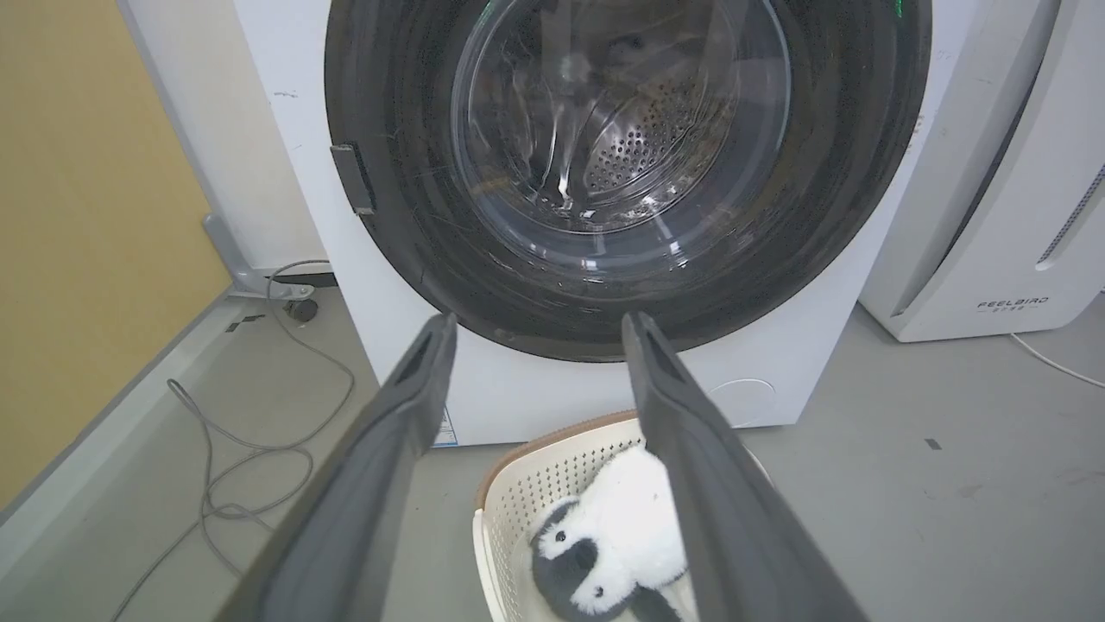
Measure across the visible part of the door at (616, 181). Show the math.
Actual size: about 49.2 cm
Edge pixels: (341, 181), (897, 181)
Size in pixels = 897 - 341 = 556 px
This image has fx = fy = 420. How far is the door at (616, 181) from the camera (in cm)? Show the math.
Depth = focal length * actual size / size in pixels = 420 * 49.2 / 556 = 37.2 cm
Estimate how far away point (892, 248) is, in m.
0.79
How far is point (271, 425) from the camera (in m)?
0.76
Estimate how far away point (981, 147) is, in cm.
59.2
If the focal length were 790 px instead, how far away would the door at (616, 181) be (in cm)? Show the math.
Depth = focal length * actual size / size in pixels = 790 * 49.2 / 556 = 69.9 cm
